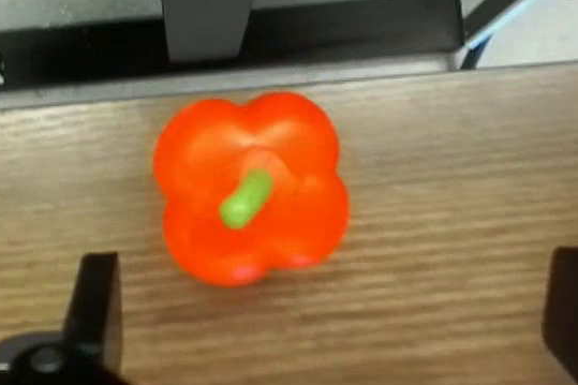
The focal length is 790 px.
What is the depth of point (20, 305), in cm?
24.5
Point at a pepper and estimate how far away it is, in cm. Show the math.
Position in the image: (246, 158)
Opposite edges: (166, 201), (336, 174)
Size in the image = sqrt((336 - 166)**2 + (201 - 174)**2) = 172 px
Actual size ~ 4.7 cm
Depth = focal length * actual size / size in the image = 790 * 4.7 / 172 = 21.6 cm
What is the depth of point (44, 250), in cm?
24.6
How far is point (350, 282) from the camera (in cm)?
24.5
